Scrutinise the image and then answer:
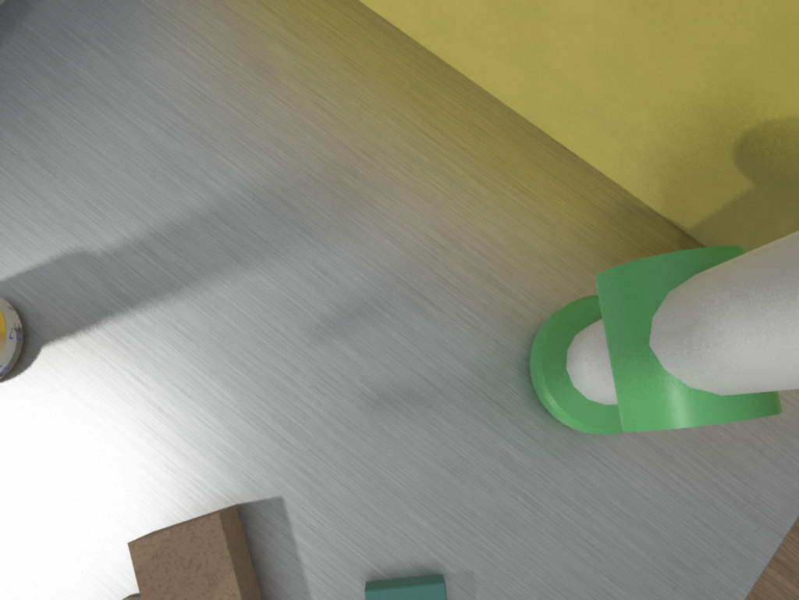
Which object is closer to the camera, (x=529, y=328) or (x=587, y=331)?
(x=587, y=331)

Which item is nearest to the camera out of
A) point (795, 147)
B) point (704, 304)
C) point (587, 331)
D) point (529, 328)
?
point (704, 304)

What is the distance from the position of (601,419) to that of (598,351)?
0.352ft

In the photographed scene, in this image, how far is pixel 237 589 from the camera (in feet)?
1.734

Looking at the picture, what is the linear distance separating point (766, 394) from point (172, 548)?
1.371 feet

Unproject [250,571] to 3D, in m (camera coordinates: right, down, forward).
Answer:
(-0.119, 0.217, 0.573)

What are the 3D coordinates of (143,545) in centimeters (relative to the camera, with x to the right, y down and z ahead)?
(-19.0, 18.3, 53.4)

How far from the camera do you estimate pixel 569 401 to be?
573 mm

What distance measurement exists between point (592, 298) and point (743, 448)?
18.2 cm

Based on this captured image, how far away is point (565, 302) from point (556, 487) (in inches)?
6.13

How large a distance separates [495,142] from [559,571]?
37.1 cm

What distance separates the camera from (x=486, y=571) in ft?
1.917

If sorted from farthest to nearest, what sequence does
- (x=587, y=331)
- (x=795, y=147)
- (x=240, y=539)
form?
1. (x=240, y=539)
2. (x=587, y=331)
3. (x=795, y=147)

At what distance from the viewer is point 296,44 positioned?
66.1cm

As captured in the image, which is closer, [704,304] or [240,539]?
[704,304]

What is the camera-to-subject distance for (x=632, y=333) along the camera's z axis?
402mm

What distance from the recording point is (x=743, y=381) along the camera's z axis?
332 millimetres

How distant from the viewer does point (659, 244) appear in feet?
2.067

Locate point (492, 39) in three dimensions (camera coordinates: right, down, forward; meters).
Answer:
(0.075, -0.208, 0.573)

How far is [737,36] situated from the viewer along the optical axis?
1.318ft

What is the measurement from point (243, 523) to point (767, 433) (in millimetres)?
445

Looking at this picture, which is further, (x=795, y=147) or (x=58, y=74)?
(x=58, y=74)

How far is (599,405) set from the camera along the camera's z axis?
572 mm
